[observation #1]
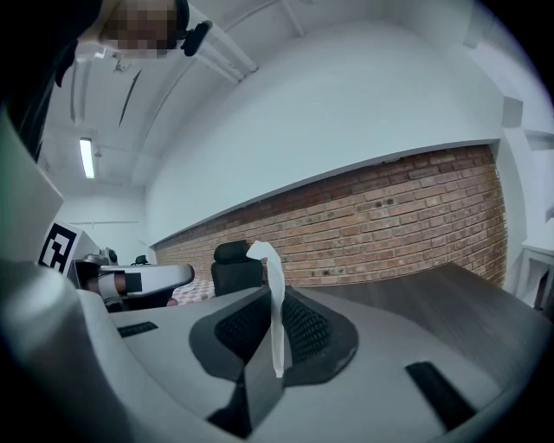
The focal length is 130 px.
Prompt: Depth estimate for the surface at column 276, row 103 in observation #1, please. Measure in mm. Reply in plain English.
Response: The distance between the lens and the surface at column 276, row 103 in observation #1 is 735 mm.

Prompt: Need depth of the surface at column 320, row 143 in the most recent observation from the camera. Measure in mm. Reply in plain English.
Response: From where the picture was taken, the surface at column 320, row 143 in the most recent observation is about 621 mm away.

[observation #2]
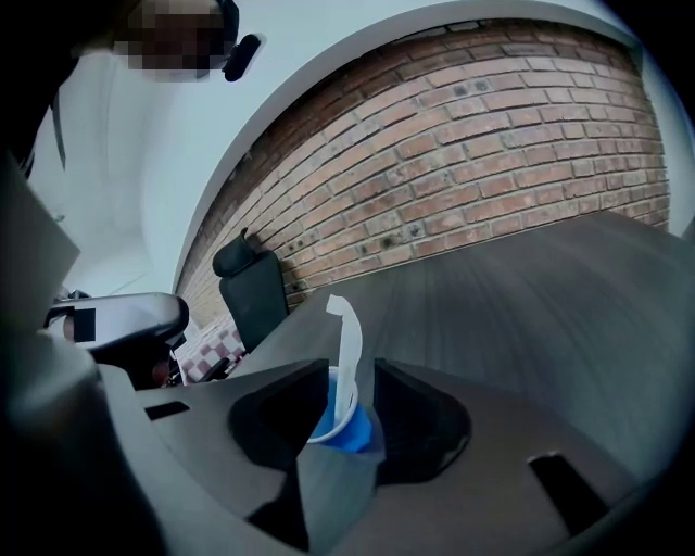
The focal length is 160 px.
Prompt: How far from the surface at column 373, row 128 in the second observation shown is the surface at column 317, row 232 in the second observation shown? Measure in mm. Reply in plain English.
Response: Going straight from the surface at column 317, row 232 in the second observation shown to the surface at column 373, row 128 in the second observation shown covers 380 mm.

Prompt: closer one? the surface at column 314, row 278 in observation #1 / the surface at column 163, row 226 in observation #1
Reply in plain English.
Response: Comparing the surface at column 314, row 278 in observation #1 and the surface at column 163, row 226 in observation #1, the smaller distance from the camera belongs to the surface at column 314, row 278 in observation #1.

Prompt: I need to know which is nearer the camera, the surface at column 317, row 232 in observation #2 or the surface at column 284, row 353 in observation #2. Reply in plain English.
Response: In the depth comparison of the surface at column 317, row 232 in observation #2 and the surface at column 284, row 353 in observation #2, the closer one is the surface at column 284, row 353 in observation #2.

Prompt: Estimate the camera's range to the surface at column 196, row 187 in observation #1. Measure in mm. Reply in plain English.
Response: The depth of the surface at column 196, row 187 in observation #1 is 1143 mm.

